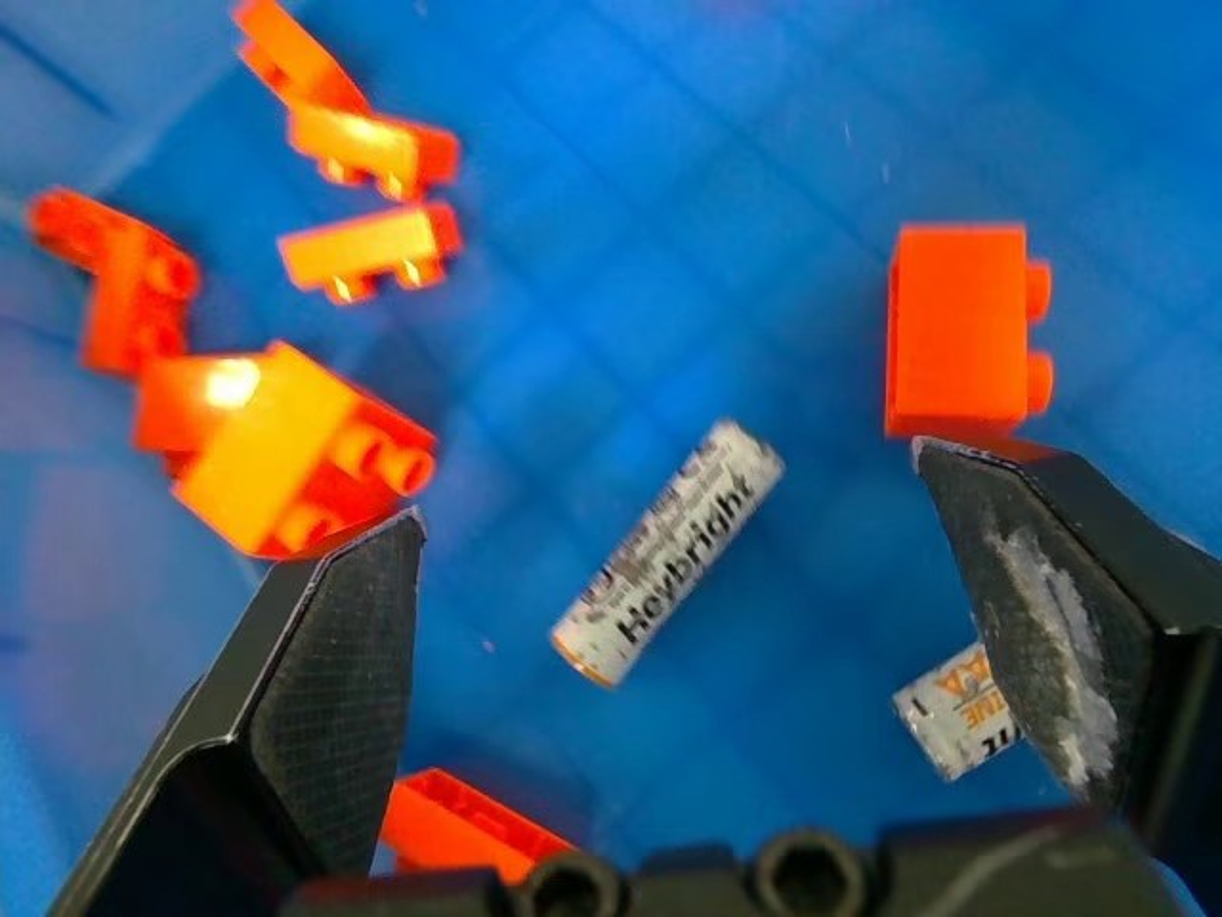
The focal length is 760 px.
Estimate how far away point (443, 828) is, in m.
0.118
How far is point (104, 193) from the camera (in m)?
0.177
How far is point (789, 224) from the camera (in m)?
0.148
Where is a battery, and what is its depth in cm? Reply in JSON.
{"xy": [604, 631], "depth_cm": 12.4}
